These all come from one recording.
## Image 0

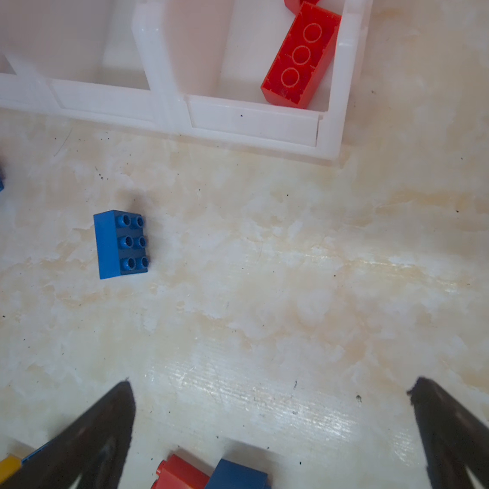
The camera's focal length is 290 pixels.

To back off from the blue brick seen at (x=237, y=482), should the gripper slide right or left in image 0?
right
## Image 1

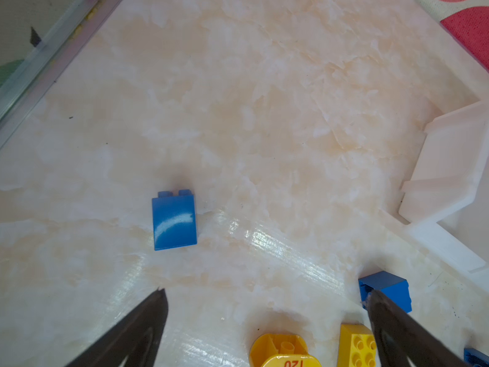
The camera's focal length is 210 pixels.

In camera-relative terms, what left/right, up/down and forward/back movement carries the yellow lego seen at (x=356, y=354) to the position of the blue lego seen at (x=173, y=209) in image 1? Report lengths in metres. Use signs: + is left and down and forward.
0.170, -0.148, -0.048
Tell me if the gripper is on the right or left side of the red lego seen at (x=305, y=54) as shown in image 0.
left
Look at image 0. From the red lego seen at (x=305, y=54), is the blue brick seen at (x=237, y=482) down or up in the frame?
down
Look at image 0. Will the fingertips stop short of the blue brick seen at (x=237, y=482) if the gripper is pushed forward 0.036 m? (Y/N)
Y
